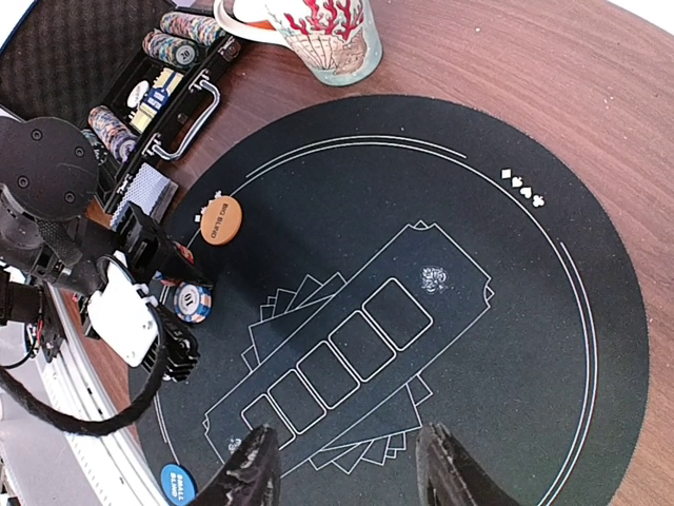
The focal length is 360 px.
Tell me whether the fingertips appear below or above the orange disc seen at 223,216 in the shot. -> Below.
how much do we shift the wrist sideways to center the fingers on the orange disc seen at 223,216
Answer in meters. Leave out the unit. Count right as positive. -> -0.114
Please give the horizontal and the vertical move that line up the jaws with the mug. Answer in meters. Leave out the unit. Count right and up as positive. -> [-0.009, 0.146]
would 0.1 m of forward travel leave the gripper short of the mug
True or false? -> True.
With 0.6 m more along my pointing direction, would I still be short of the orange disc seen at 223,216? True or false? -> False.
